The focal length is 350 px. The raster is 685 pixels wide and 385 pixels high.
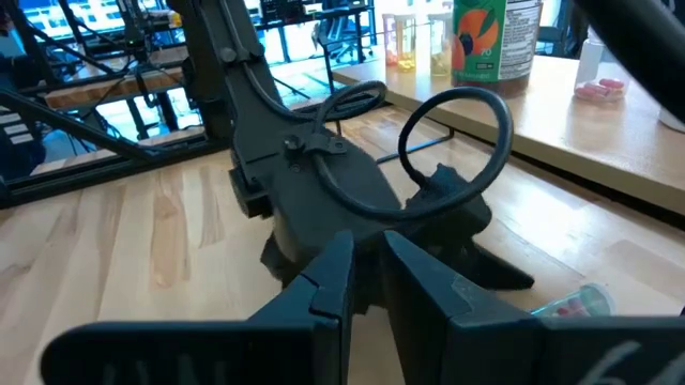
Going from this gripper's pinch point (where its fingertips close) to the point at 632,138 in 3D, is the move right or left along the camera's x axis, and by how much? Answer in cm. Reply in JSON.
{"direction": "right", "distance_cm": 15.9}

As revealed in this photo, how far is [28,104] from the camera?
0.502m

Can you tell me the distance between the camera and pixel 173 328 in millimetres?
33

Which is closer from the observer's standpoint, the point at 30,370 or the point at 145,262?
the point at 30,370

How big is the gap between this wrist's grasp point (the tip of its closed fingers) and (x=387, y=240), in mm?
13

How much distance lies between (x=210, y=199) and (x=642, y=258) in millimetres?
495

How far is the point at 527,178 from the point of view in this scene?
44.2 centimetres

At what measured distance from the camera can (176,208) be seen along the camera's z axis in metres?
0.485

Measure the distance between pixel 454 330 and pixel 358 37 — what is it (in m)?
4.820

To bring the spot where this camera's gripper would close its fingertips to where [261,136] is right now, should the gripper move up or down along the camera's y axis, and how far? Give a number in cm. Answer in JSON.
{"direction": "up", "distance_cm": 5.5}

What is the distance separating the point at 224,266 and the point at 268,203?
174 millimetres

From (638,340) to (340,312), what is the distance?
0.133 ft

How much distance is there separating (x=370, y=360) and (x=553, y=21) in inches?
133.20

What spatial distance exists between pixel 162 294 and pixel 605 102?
417 millimetres

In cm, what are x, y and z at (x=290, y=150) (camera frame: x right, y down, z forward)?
(-2.7, -2.1, 18.5)

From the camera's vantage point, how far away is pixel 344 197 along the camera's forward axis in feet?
0.565

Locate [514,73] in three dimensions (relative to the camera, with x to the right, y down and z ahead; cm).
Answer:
(13.6, -9.1, 27.0)

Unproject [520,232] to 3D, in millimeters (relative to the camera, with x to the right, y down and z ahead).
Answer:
(187, 45, 357)

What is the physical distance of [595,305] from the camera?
269 millimetres

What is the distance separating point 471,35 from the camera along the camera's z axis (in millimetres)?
264

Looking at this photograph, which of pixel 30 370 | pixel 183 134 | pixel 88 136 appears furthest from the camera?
pixel 183 134

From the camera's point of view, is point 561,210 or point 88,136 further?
point 88,136

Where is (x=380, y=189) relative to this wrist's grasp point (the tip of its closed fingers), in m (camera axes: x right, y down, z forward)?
(0.010, -0.018, 0.070)

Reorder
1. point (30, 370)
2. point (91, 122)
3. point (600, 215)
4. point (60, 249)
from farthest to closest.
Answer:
1. point (91, 122)
2. point (60, 249)
3. point (600, 215)
4. point (30, 370)

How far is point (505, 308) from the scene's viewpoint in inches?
2.43

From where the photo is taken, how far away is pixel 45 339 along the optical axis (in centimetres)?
30.9
